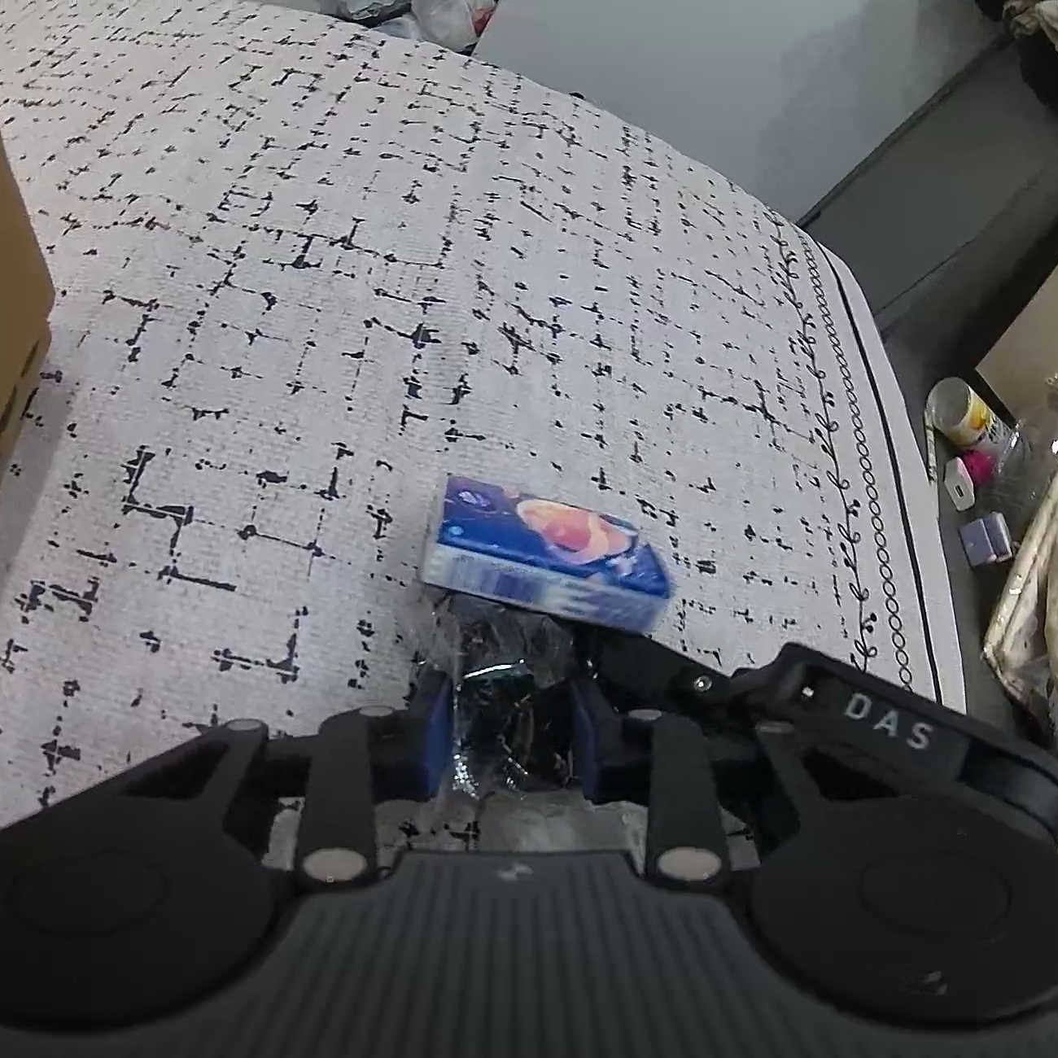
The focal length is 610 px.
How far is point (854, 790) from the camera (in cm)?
7.7
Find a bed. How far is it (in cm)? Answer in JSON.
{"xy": [359, 325], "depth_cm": 22.1}
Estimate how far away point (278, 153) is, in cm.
24.1
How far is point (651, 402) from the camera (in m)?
0.276
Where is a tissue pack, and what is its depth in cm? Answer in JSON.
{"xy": [551, 564], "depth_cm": 16.1}
